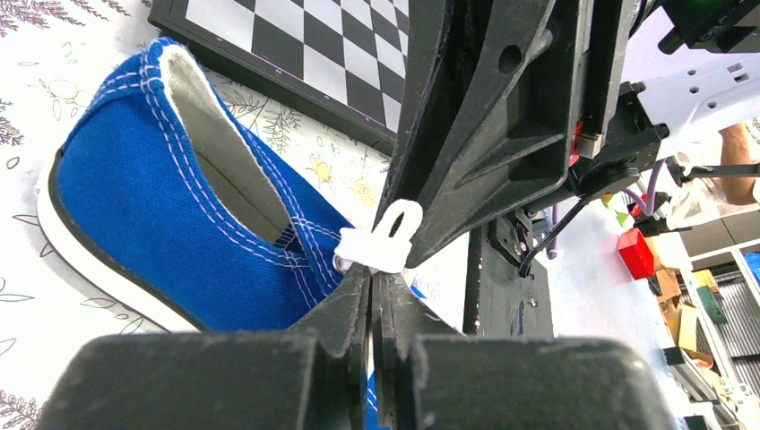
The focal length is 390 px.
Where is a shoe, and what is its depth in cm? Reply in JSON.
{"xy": [180, 215], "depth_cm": 12.0}
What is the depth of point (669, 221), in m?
1.42
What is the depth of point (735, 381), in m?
2.89
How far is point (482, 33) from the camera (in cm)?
13.6
